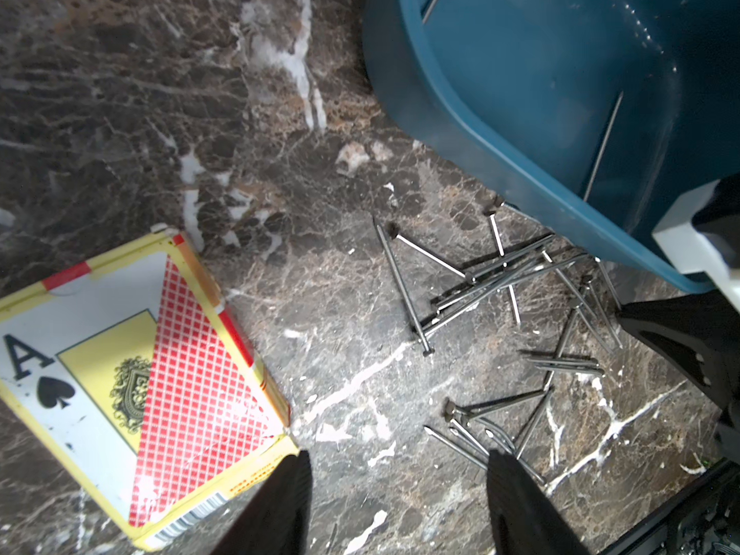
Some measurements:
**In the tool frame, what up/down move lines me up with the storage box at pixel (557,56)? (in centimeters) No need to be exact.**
The TCP, moving up or down in the gripper's own frame to center on the storage box at pixel (557,56), needs to go 10 centimeters up.

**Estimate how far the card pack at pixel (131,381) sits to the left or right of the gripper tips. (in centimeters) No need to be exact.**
I'd say 10 centimeters to the left.

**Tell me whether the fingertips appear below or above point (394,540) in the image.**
In the image, the fingertips are above point (394,540).

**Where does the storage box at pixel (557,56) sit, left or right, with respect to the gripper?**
Going by the photo, right.

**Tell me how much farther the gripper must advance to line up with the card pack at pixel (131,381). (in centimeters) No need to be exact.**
3 centimeters from the fingertips.

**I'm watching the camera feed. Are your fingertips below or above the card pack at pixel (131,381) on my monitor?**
In the frame, the fingertips are below the card pack at pixel (131,381).

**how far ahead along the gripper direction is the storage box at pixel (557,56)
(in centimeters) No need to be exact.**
The storage box at pixel (557,56) is 17 centimeters ahead.

